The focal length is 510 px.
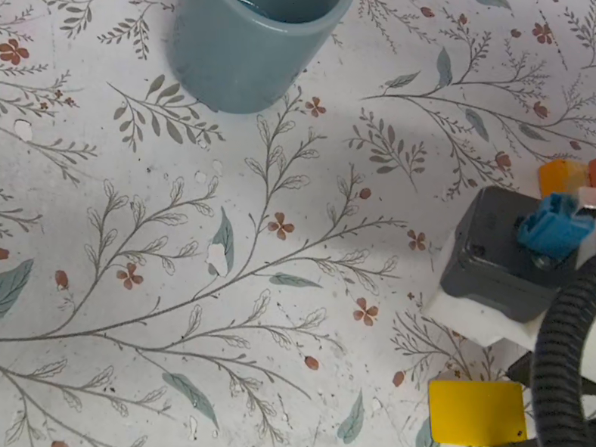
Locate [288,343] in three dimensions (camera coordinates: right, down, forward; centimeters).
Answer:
(-0.7, 5.8, 26.6)

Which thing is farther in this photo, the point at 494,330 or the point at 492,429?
the point at 492,429

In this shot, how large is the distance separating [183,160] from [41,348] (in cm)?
11.6

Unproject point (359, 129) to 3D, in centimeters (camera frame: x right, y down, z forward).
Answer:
(3.2, -5.2, 32.7)

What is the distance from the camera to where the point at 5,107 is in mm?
236

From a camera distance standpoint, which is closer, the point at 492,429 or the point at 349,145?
the point at 492,429

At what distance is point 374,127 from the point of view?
33.2 cm

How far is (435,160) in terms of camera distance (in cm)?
34.4

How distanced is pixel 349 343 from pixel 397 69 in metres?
0.171

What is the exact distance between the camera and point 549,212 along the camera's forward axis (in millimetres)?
176

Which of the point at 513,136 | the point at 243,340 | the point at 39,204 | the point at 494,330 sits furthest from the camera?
the point at 513,136

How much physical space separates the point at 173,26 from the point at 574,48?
11.64 inches

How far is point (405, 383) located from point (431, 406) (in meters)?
0.017

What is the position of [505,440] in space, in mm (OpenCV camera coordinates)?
(97, 101, 278)

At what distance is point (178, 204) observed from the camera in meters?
0.262

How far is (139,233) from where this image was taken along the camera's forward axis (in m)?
0.248

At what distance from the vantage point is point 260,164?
29.0 centimetres

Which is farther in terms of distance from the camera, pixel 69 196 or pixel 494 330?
pixel 69 196

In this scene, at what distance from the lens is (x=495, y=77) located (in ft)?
1.272

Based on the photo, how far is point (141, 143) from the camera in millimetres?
263

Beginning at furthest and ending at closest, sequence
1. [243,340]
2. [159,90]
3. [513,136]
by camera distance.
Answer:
[513,136], [159,90], [243,340]

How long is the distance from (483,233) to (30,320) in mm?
187

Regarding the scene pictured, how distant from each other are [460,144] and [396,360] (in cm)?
14.0
